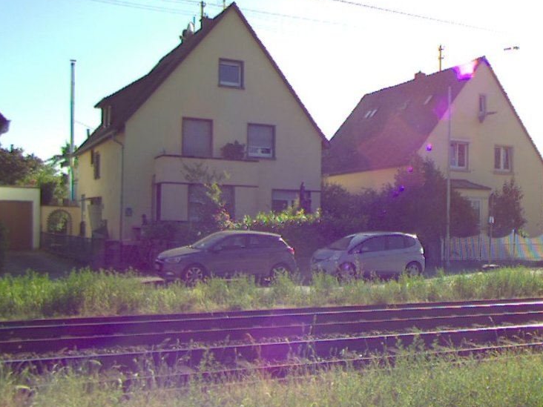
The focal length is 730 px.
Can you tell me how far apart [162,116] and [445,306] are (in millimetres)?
19524

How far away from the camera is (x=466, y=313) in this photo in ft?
39.7

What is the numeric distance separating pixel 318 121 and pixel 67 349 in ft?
85.1

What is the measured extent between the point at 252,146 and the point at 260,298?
63.8 feet

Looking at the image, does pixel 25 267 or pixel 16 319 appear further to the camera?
pixel 25 267

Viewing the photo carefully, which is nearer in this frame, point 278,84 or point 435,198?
point 435,198

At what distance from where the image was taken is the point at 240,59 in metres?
32.1

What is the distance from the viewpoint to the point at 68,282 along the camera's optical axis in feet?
41.9

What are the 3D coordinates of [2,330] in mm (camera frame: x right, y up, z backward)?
(-3234, -1493, -9398)

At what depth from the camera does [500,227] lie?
32321mm

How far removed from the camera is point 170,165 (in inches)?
1166

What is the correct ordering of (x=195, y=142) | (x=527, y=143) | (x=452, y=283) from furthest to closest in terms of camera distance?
(x=527, y=143), (x=195, y=142), (x=452, y=283)

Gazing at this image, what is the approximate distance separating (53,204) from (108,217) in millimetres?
18279

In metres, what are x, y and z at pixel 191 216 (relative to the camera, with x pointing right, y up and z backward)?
(-2.67, -0.42, -25.46)

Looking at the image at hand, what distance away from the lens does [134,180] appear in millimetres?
30332

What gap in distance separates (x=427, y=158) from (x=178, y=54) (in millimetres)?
11214

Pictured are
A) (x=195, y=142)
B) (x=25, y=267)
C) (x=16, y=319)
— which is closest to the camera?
(x=16, y=319)

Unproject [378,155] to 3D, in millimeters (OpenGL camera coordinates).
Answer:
(5533, 2382, -37266)

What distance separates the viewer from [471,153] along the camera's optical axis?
36.9 metres

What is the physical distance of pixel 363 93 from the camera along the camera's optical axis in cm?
4715

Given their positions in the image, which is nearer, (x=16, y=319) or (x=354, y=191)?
(x=16, y=319)

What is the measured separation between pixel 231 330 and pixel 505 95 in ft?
103

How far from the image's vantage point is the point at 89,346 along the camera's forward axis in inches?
329
